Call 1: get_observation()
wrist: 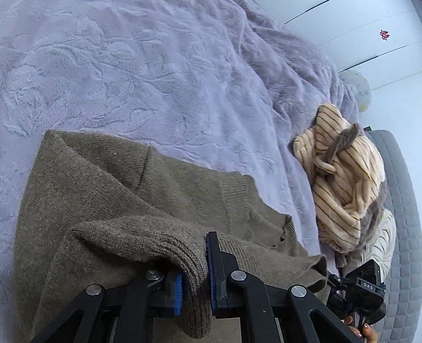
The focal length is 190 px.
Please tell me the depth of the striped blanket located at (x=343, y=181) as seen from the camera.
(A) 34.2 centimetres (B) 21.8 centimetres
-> A
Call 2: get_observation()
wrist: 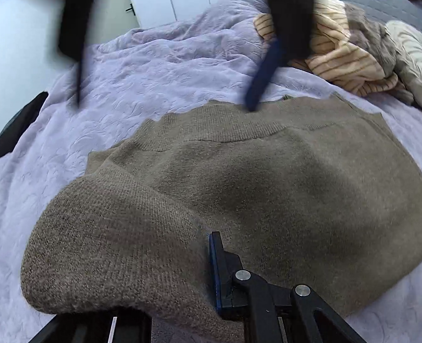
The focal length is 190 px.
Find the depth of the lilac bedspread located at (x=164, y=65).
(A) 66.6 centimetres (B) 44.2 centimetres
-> B
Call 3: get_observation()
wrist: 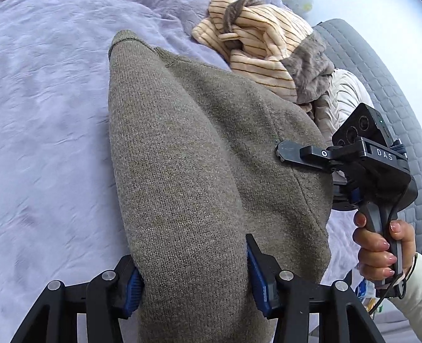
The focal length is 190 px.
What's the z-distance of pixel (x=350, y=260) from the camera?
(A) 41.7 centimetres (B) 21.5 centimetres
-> A
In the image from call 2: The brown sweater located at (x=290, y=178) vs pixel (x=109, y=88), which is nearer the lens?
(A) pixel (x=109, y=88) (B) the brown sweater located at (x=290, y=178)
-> B
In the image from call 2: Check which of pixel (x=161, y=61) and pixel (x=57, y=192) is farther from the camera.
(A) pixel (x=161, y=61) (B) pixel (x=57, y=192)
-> A
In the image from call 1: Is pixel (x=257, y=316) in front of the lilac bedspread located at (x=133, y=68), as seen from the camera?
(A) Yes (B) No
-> A
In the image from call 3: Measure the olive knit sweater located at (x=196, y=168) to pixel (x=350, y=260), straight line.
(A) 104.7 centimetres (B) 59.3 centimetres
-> B
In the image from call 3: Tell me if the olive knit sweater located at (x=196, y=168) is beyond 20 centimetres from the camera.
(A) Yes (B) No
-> B
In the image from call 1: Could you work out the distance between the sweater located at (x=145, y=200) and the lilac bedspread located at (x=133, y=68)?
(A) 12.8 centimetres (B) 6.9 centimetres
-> A
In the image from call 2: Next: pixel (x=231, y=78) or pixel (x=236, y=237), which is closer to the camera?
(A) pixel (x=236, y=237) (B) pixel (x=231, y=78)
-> A
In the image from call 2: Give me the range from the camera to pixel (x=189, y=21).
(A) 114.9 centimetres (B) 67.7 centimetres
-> B
